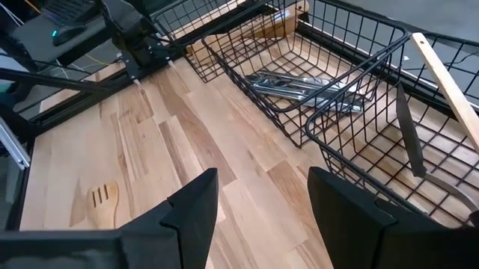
Q1. right of the claw: the pale wooden utensil at pixel (102,196)?
A1. No

Q2. What lateral correction lines the TCP up with the wooden handle at pixel (465,113)? Give it in centimeters. Use signs: + is right.
A2. +22.1

Q3. how much further does the gripper need to advance to be level with the wooden handle at pixel (465,113)
Give it in centimeters.
A3. 14.8

Q4. With 10 centimetres more along my pointing direction, would I still be short of the pale wooden utensil at pixel (102,196)?
A4. Yes

Q5. In the end effector frame, what up/down move lines me up with the pale wooden utensil at pixel (102,196)? Give it in centimeters. Positive means up.
A5. -21.2

